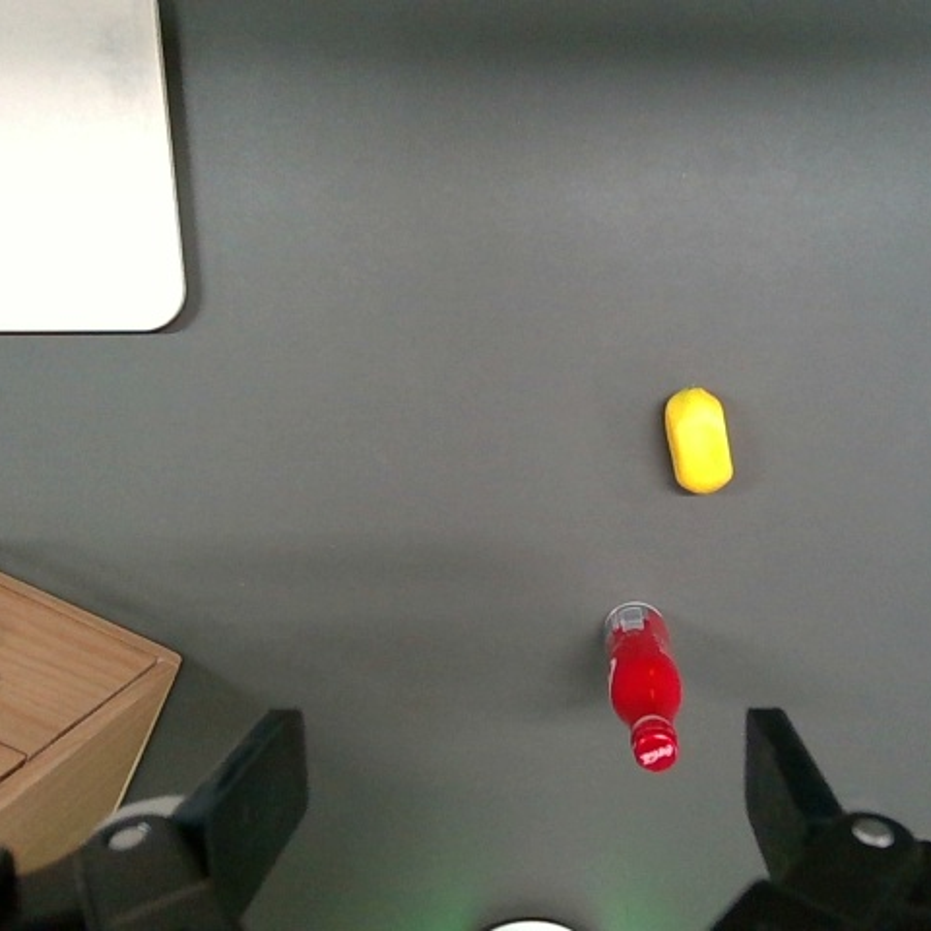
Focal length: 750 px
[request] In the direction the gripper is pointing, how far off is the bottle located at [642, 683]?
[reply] 335 millimetres
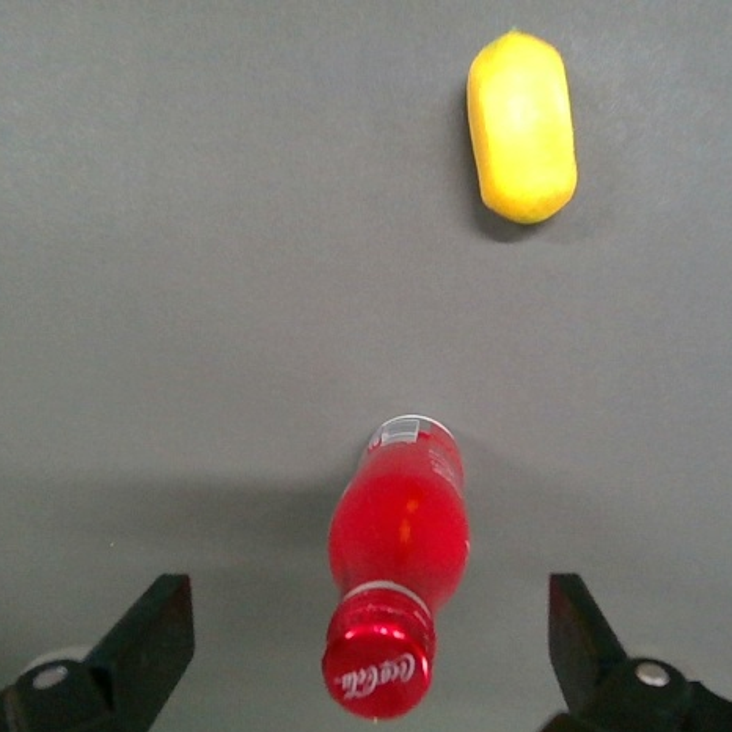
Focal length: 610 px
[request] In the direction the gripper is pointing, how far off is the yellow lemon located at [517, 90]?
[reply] 129 millimetres
